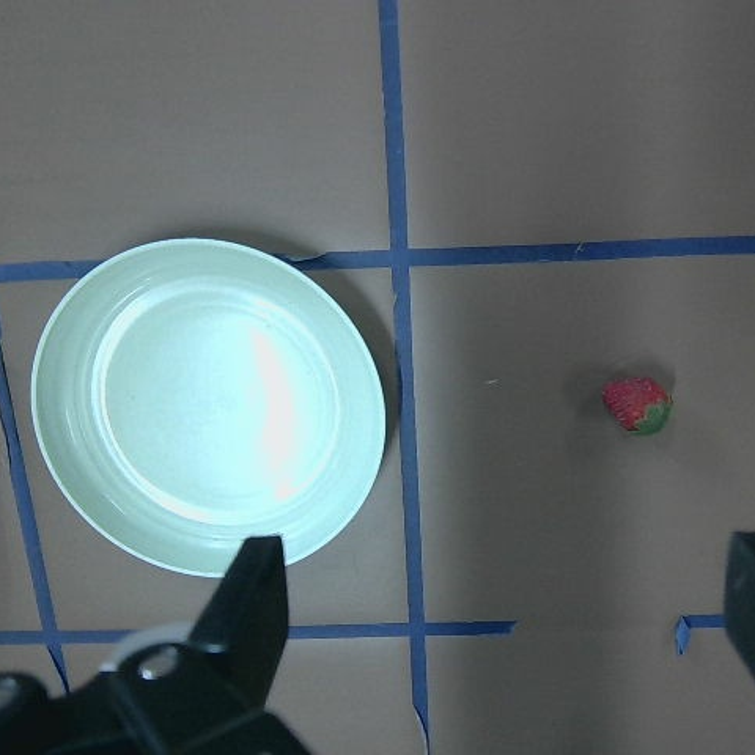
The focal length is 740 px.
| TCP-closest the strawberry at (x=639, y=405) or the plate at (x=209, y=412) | The strawberry. |
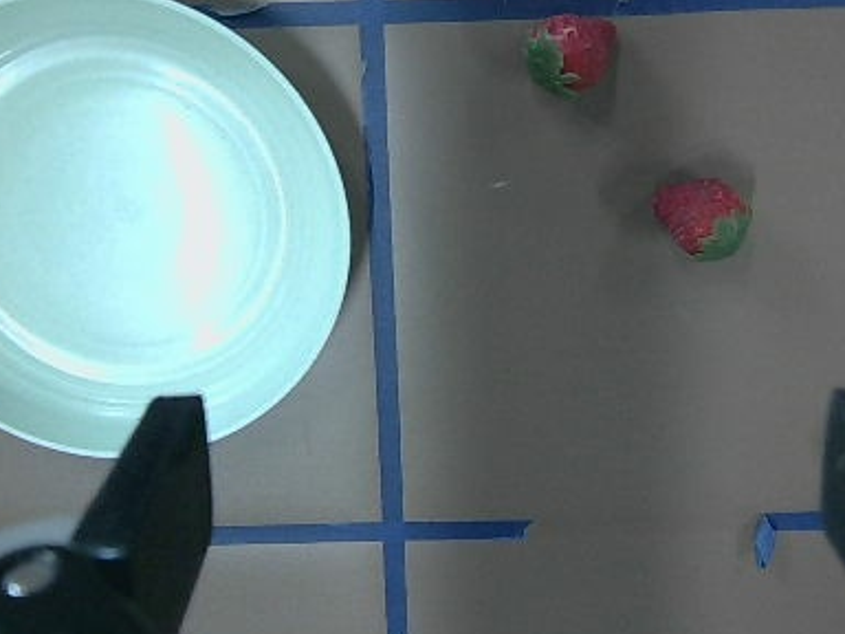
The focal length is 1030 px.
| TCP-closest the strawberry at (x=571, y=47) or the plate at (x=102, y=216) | The strawberry. |
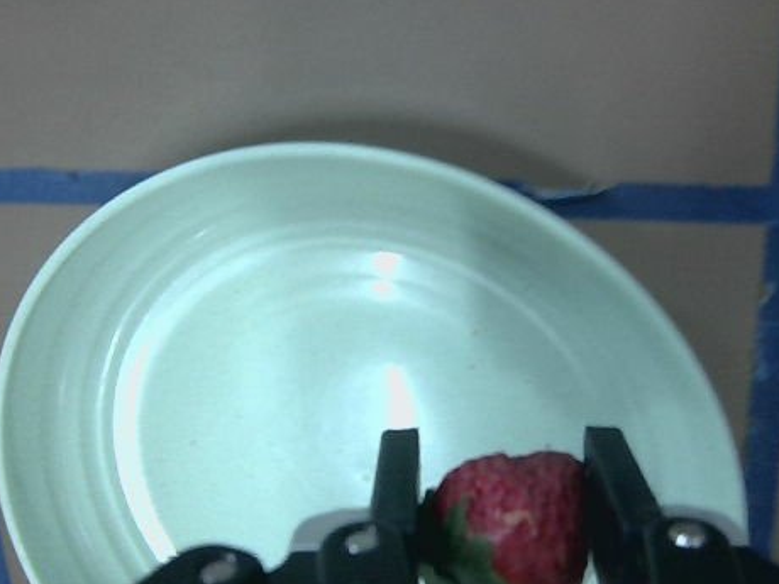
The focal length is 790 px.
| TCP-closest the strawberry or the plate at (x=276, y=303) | The strawberry. |
